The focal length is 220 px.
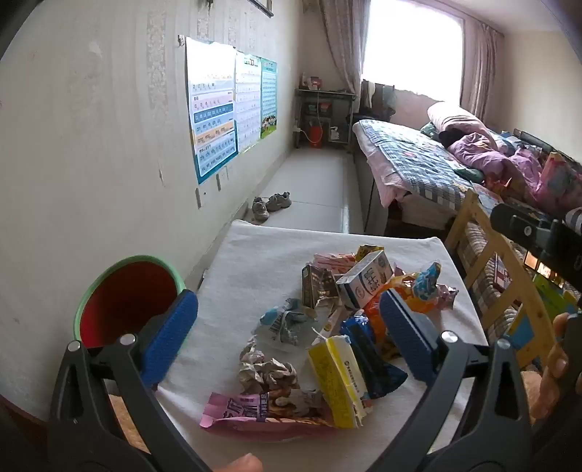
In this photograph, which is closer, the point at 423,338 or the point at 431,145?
the point at 423,338

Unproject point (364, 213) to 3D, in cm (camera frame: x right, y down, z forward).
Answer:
(44.3, -8.8, 127.4)

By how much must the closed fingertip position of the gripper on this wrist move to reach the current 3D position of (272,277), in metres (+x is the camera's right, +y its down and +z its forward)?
(-0.031, 0.054, 0.268)

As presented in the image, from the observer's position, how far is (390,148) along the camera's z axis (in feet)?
3.32

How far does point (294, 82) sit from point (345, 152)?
3.330 feet

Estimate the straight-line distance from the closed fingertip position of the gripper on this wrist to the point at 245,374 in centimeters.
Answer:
15.4

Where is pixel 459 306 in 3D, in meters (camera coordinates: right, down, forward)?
(0.335, 0.154, 0.326)

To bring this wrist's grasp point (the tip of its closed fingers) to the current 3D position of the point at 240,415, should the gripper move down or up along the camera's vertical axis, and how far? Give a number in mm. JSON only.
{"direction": "down", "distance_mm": 168}

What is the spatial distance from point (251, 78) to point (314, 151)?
146.9 cm

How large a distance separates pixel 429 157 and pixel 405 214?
0.58m

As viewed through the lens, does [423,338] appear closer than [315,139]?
Yes

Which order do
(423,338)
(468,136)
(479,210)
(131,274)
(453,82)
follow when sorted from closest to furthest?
(423,338)
(131,274)
(479,210)
(468,136)
(453,82)

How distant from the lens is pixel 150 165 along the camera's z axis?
1.781 ft

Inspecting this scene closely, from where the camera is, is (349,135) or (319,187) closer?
(319,187)

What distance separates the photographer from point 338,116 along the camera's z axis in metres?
2.52

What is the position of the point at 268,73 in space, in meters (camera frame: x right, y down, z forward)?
(-0.149, -1.094, 1.304)

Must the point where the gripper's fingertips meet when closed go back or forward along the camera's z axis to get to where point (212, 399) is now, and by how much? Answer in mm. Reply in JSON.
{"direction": "forward", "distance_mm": 62}

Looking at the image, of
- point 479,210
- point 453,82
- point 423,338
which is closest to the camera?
point 423,338

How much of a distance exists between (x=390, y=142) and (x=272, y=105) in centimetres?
92.7

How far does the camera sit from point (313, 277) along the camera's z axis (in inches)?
13.15

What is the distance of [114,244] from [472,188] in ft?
4.31

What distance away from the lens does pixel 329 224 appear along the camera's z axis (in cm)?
129.4

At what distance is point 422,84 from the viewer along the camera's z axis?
2.08 metres

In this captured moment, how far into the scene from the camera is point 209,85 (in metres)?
0.72

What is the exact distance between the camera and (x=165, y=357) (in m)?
0.07

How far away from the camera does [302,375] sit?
0.26m

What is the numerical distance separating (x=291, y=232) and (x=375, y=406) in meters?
0.39
